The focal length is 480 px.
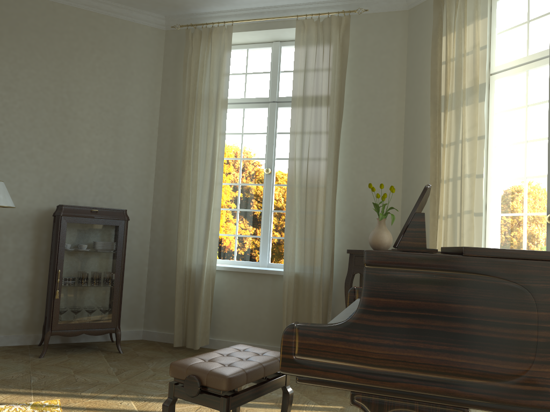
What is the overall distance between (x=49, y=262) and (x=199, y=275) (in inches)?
60.2

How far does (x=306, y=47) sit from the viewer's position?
188 inches

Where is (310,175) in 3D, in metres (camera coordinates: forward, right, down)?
(4.64, 0.34, -0.30)

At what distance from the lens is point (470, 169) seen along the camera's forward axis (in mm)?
3679

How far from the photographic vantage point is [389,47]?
185 inches

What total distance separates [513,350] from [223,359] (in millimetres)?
1443

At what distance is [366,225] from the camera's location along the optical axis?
4619mm

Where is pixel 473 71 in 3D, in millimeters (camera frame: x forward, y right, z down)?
(3710, 1550, -1052)

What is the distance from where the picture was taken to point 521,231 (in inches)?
148

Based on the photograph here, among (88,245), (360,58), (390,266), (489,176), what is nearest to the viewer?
(390,266)

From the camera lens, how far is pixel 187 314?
4.96 meters

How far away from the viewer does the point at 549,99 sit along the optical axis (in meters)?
3.30

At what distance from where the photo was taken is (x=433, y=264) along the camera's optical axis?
1389mm

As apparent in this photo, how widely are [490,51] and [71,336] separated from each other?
4.55 meters

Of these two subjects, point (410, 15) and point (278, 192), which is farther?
point (278, 192)

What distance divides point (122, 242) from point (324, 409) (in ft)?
8.14

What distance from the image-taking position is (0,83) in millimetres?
4667

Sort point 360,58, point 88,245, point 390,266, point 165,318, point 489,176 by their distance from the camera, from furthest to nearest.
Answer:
point 165,318 → point 360,58 → point 88,245 → point 489,176 → point 390,266

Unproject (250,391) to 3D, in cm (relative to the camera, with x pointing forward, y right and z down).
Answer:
(227, -12, 88)

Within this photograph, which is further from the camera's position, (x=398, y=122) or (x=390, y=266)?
(x=398, y=122)

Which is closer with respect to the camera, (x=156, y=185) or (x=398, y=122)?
(x=398, y=122)

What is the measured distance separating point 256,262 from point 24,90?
116 inches

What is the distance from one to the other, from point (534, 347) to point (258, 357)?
4.76 ft
